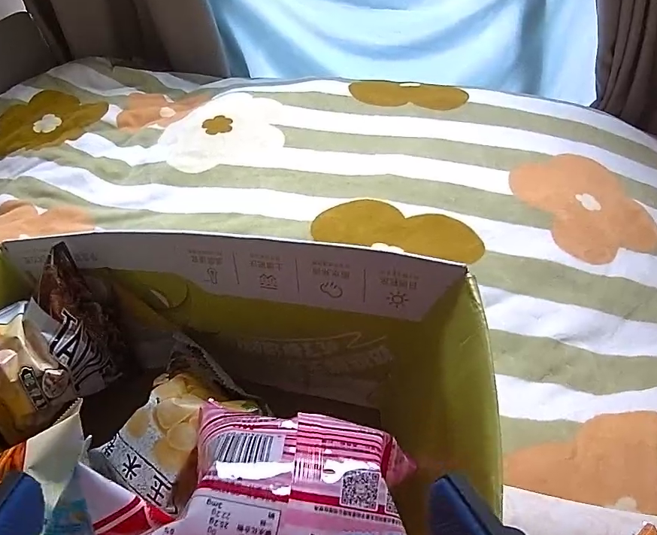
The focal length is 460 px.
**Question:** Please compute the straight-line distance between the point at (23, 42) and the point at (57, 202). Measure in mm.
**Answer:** 758 mm.

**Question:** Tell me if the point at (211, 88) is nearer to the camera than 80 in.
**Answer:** Yep.

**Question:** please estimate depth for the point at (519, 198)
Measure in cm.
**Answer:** 72.2 cm.

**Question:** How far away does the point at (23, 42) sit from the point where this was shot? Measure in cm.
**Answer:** 104.9 cm.

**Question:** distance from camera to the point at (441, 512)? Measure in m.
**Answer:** 0.099 m.

